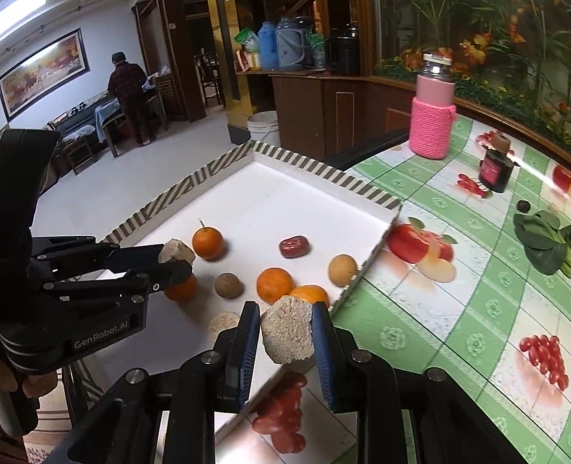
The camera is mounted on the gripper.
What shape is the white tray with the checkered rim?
It is four-sided, like a rectangle.
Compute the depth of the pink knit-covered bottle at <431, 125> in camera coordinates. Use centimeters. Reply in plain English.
Approximately 34.4 centimeters.
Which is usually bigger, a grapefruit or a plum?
A grapefruit
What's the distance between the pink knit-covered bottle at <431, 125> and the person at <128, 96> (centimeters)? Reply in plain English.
~314.9 centimeters
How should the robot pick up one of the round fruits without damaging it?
Close the fingers gently around its middle and lift slowly, so it isn't bruised.
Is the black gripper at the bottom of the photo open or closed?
It is partly closed, with its fingers around a pale, bumpy round object.
